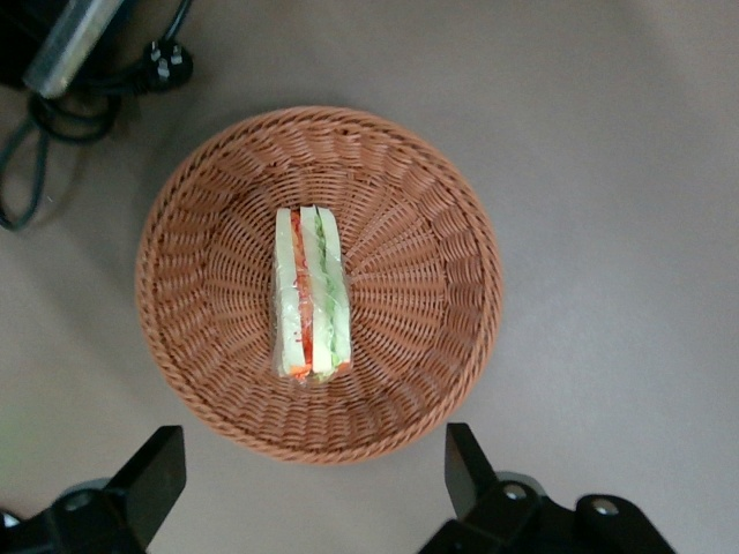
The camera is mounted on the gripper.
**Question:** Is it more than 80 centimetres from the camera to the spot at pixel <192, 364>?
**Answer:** Nope.

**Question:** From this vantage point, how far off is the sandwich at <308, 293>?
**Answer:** 32 centimetres.

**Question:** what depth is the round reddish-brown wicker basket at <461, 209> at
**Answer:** 35 centimetres.

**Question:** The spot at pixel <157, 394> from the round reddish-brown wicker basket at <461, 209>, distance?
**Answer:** 34 centimetres.

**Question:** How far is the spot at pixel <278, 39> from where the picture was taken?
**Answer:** 38 centimetres.

